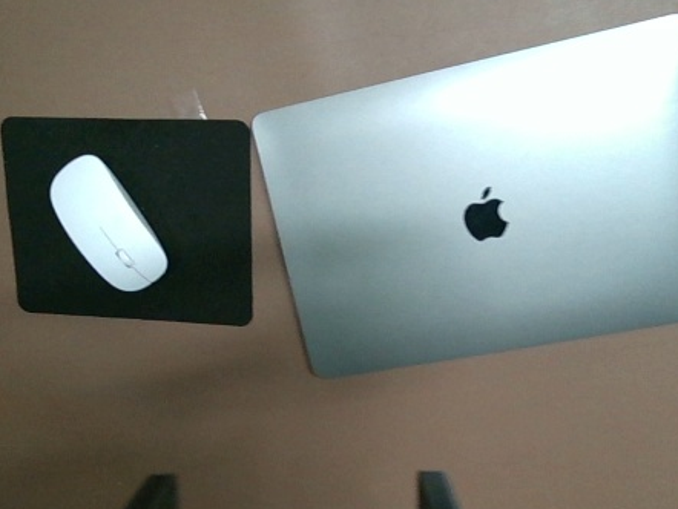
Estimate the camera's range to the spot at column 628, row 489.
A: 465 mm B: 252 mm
A: 465 mm
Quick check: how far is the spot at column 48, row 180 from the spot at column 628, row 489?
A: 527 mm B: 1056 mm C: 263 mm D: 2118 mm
A: 527 mm
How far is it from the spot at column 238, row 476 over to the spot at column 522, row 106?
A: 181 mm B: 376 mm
B: 376 mm
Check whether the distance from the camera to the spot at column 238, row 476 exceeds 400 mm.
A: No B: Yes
B: Yes
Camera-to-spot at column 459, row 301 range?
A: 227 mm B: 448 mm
B: 448 mm
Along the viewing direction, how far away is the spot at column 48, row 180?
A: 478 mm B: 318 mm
A: 478 mm
